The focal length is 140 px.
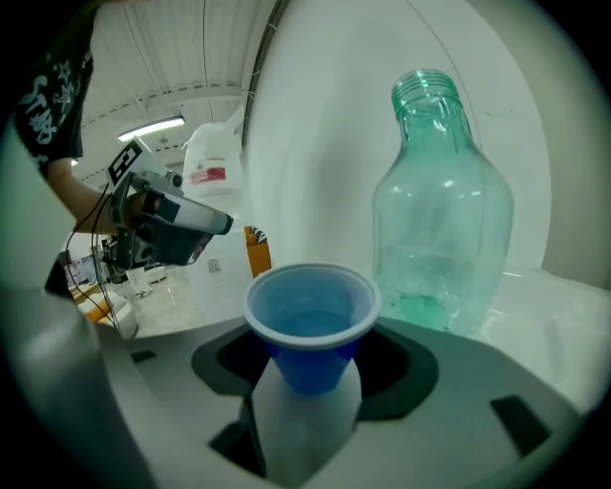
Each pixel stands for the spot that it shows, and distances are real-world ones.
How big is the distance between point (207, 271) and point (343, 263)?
1.856 feet

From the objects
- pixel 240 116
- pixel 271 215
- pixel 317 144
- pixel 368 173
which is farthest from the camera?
pixel 271 215

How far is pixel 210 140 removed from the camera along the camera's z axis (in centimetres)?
47.5

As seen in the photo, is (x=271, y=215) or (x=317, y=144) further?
(x=271, y=215)

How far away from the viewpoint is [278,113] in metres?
0.714

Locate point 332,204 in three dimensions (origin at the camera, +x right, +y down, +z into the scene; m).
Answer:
(0.073, -0.118, 0.431)

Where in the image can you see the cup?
(310, 321)

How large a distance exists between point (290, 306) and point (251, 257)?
1623 mm

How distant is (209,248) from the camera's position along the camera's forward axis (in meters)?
0.542

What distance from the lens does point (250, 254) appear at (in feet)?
5.197

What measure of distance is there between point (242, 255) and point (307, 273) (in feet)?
1.922

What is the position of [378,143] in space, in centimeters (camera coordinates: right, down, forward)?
(14.3, -20.6, 24.6)

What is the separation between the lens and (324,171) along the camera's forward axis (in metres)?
0.435

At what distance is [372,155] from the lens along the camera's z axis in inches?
10.52

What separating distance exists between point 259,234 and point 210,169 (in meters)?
1.310

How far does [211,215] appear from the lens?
13.3 cm

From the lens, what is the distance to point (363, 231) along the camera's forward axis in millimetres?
341

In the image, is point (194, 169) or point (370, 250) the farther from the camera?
point (194, 169)
